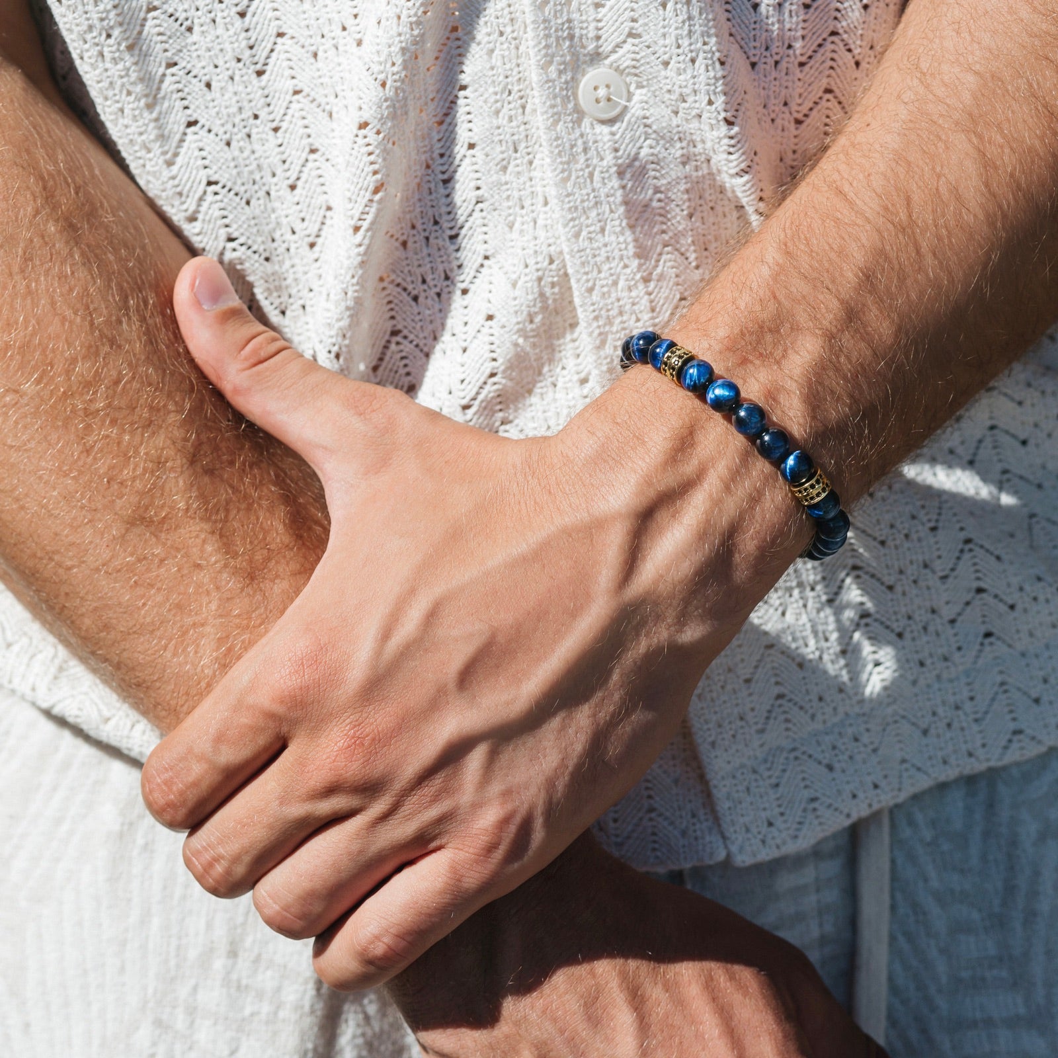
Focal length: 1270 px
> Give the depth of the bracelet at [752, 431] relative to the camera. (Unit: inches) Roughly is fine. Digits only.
11
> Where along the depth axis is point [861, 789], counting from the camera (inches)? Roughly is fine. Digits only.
14
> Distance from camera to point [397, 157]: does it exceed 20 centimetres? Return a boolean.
True
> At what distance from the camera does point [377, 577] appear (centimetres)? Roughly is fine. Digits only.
27
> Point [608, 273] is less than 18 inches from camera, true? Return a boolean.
True
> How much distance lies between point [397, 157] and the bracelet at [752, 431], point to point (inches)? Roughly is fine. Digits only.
4
